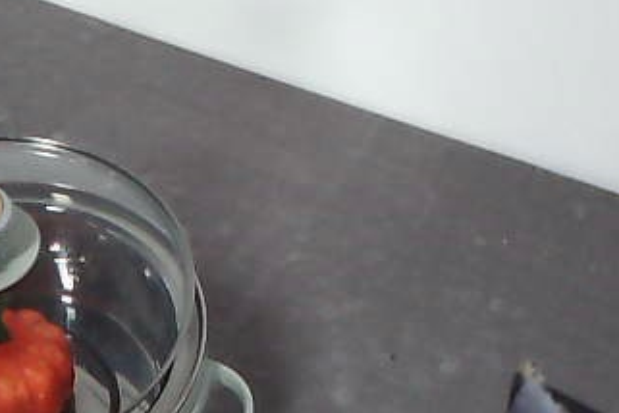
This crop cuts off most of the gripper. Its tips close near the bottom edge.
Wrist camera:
Say the depth of the pumpkin at (10, 369).
=> Judging by eye, the pumpkin at (10, 369) is 51.6 cm from the camera.
Can you see if the pumpkin at (10, 369) is left of the fingertips? Answer yes or no.
=> yes
